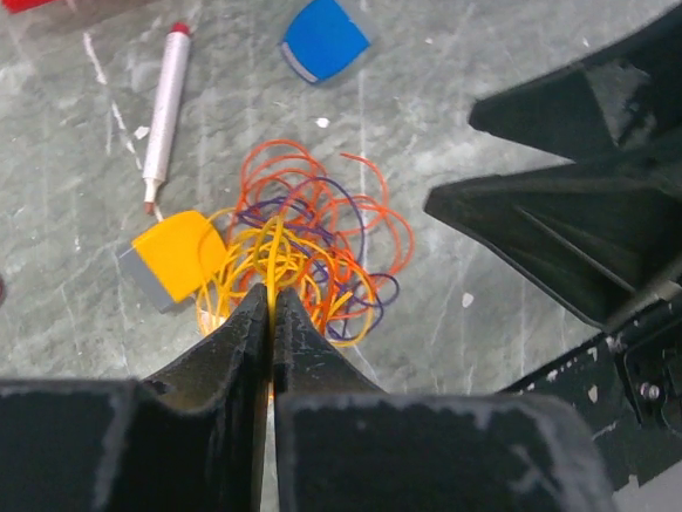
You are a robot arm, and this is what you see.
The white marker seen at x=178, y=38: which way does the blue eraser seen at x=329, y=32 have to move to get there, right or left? left
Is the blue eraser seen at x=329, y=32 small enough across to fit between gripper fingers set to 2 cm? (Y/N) N
